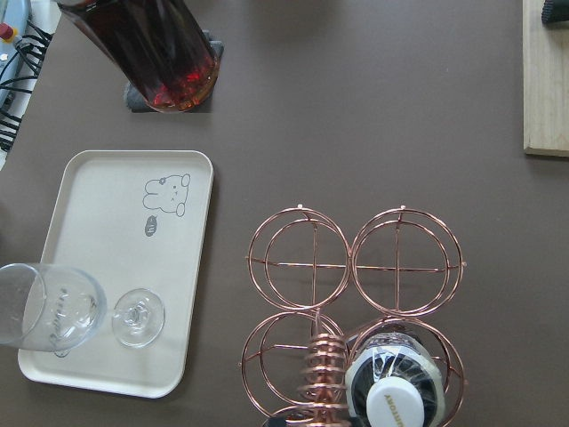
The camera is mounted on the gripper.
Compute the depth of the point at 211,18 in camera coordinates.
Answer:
Approximately 25 inches.
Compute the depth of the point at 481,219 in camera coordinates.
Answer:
Approximately 18 inches.
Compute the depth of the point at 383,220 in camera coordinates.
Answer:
Approximately 19 inches.
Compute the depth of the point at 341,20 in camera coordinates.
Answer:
Approximately 23 inches.
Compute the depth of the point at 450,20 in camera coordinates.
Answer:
Approximately 22 inches.
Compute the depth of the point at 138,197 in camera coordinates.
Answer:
Approximately 22 inches.
